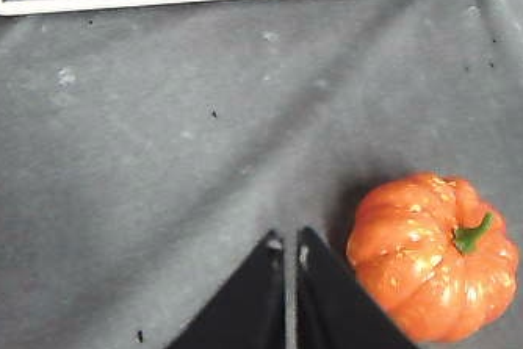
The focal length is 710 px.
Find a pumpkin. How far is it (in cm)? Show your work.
Location: (431, 252)
Opposite edges: (376, 188), (494, 320)
Size in pixels = √((494 - 376)² + (320 - 188)²) = 177 px
Physical size ≈ 8.2 cm
Depth = focal length · physical size / size in pixels = 710 · 8.2 / 177 = 32.9 cm
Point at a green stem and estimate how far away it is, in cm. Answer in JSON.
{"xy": [465, 237], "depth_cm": 34.3}
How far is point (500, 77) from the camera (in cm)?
49.1
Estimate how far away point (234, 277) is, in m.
0.099
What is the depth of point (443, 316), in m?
0.322
